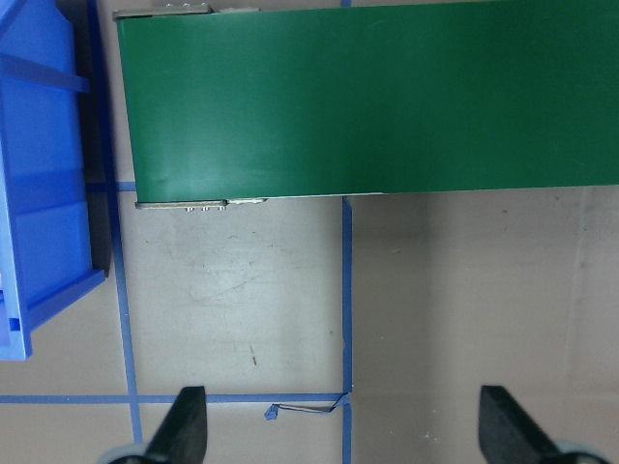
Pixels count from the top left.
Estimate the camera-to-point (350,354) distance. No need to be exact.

49 centimeters

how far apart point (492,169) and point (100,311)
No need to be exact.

42 centimeters

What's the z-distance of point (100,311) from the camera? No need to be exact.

48 centimeters

